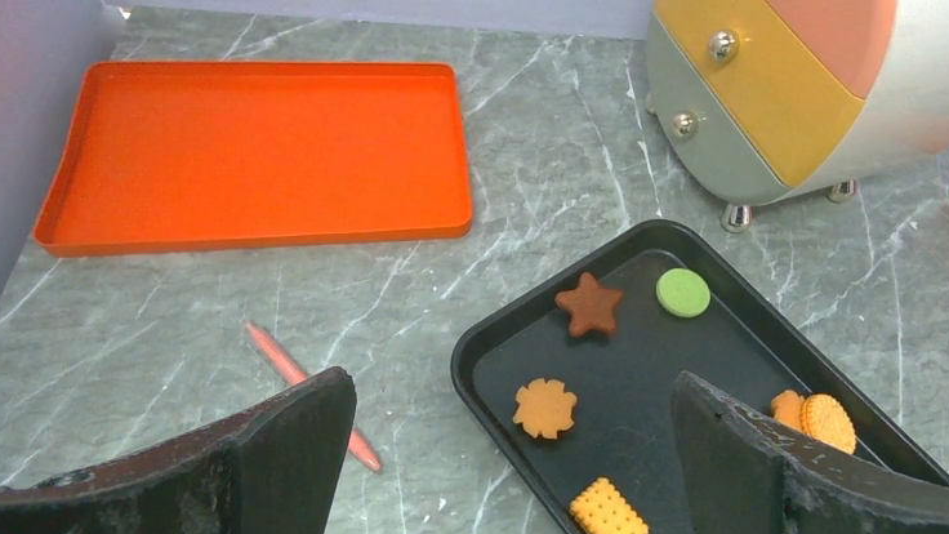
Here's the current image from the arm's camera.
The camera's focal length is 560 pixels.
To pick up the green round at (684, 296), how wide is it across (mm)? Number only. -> 45
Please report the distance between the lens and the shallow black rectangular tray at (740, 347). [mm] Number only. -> 444
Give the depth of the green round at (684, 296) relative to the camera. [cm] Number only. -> 45.1
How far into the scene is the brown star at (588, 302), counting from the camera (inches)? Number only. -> 16.7
